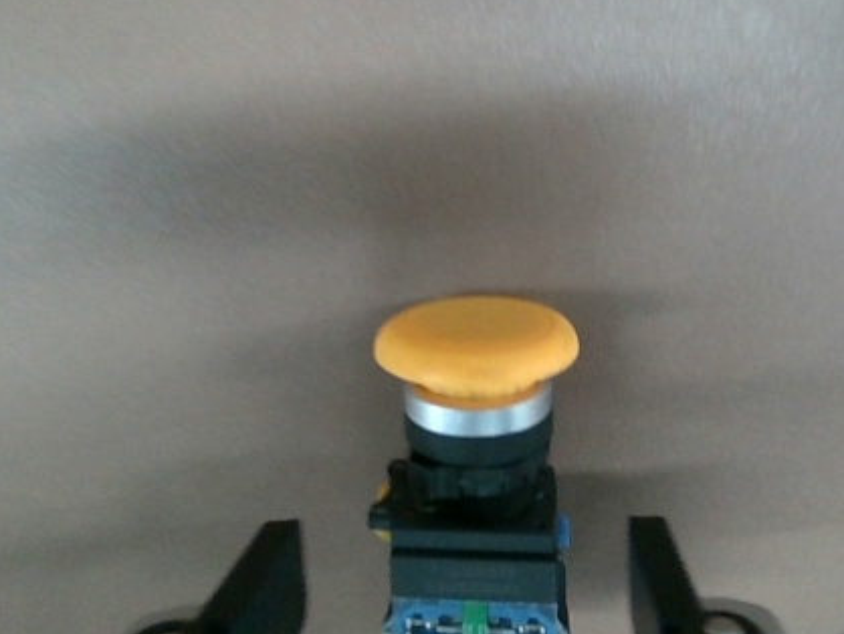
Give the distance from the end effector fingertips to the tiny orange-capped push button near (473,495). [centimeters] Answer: 2.4 centimeters
